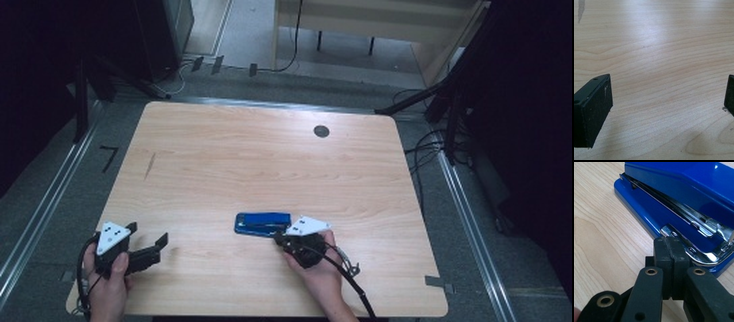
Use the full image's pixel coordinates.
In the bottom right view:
Input: depth from camera for pixel (728, 260)
In centimeters, please. No need to be exact.
Output: 9
Input: For this image, is pixel (638, 203) less than 30 cm away from the camera? Return a boolean.
Output: True
Input: Tell me if pixel (582, 215) is farther away than pixel (580, 291). Return a boolean.
Output: True
Input: From where this photo was taken, how far away is pixel (645, 219) (centimeters)? No need to be exact.
Output: 12
Input: Determine the distance from pixel (638, 203) to pixel (580, 291). In centimeters, please. No need to be exact.
Output: 9
